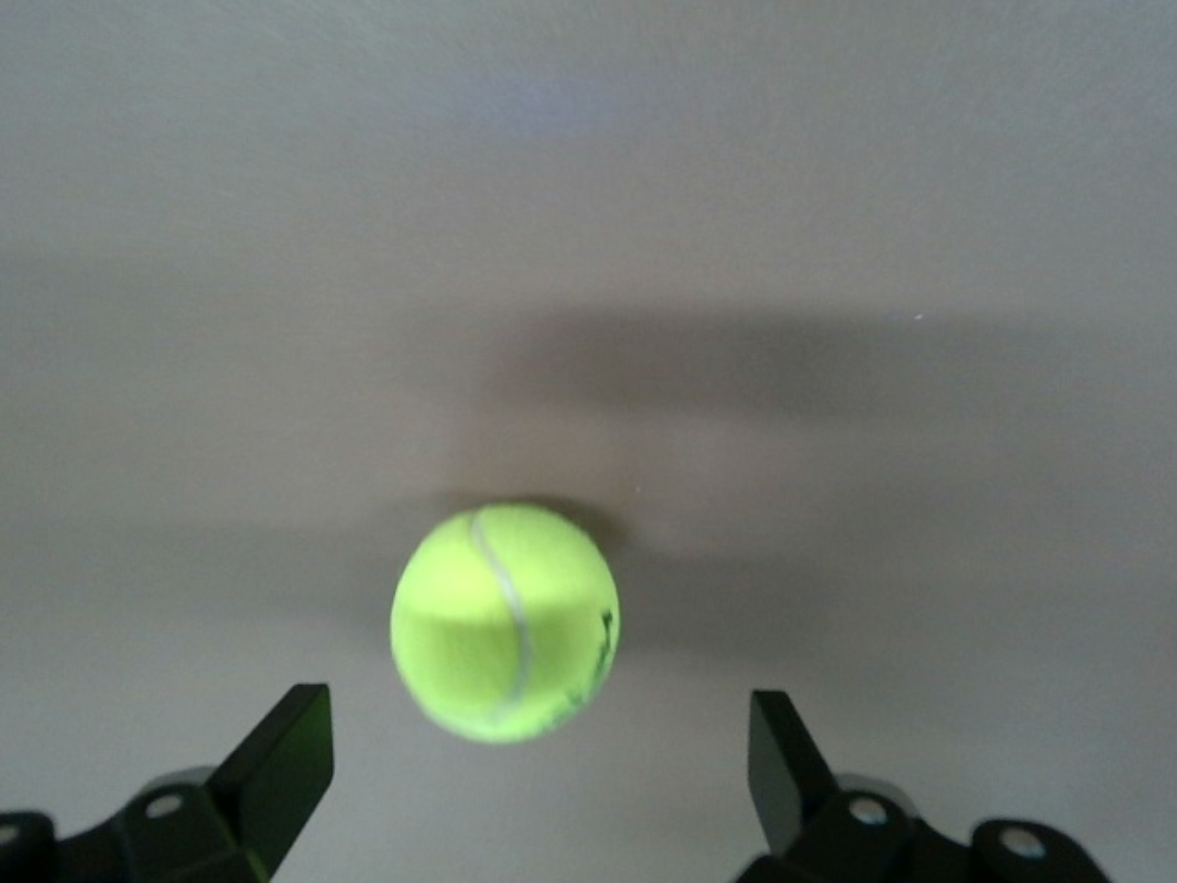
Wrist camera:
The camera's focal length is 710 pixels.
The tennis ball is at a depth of 16.8 cm.
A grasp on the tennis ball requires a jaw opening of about 5.8 cm.
